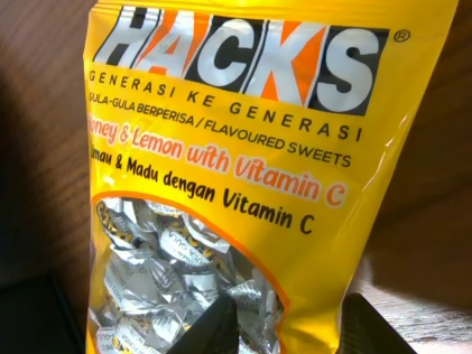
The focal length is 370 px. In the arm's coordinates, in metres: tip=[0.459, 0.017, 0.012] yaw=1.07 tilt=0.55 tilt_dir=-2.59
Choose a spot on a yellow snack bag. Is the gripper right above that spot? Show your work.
Yellow snack bag: at (257, 84)
Where the gripper would land: (284, 322)
Offset right in the picture ≈ -0.007 m
Offset up in the picture ≈ 0.060 m
Picture right, in the arm's axes = (cos(yaw), sin(yaw)) = (cos(1.07), sin(1.07)) = (0.480, 0.877)
Picture up, in the arm's axes = (-sin(yaw), cos(yaw)) = (-0.877, 0.480)
Move = offset right × picture right + offset up × picture up = -0.007 × (0.480, 0.877) + 0.060 × (-0.877, 0.480) = (-0.056, 0.023) m
New position = tip + move = (0.459, 0.017) + (-0.056, 0.023) = (0.403, 0.040) m
Distance to move = √((-0.056)² + 0.023²) = 0.061 m
Lined up (within 0.02 m)? 0.061 ≥ 0.02, so no
